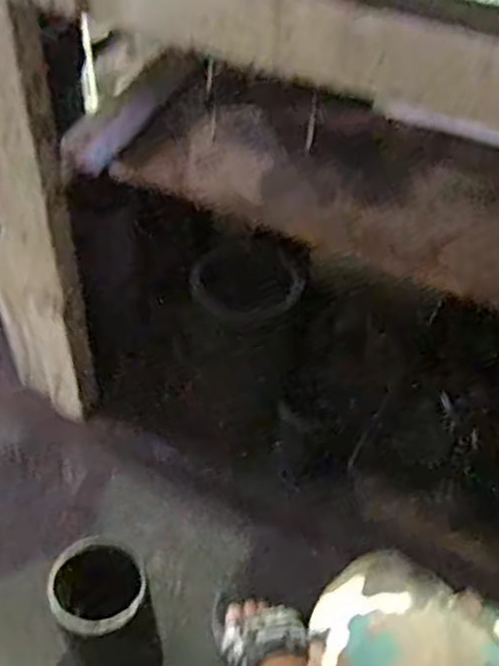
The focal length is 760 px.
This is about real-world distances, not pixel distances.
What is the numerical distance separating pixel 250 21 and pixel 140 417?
657mm

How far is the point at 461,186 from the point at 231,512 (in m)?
0.56

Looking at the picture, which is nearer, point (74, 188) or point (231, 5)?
point (231, 5)

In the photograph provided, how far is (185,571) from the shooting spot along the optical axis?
1121 mm

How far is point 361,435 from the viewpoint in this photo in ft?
3.56

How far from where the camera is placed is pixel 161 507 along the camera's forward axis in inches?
46.82

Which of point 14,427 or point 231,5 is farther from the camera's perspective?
point 14,427

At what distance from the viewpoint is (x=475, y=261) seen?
90.8 cm

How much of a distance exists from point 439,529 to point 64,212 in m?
0.66

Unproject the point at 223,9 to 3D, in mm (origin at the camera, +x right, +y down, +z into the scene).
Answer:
(-21, -260, 652)

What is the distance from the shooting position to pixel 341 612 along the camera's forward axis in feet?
1.83

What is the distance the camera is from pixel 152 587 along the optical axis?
3.654 ft

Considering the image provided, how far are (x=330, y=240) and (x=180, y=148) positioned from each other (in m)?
0.23

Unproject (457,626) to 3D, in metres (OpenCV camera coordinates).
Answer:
(0.148, 0.209, 0.521)

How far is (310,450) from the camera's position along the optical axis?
1106mm

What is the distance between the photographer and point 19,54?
80.4 cm

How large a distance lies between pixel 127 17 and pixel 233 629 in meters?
0.76

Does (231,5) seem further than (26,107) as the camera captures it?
No

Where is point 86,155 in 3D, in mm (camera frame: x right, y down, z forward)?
(-214, -228, 1028)

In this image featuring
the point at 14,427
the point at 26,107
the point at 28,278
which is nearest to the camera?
the point at 26,107

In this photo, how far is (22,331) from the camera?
1.13 m

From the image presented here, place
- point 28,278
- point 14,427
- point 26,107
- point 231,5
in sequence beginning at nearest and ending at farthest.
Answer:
point 231,5
point 26,107
point 28,278
point 14,427

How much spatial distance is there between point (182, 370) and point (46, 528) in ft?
1.10
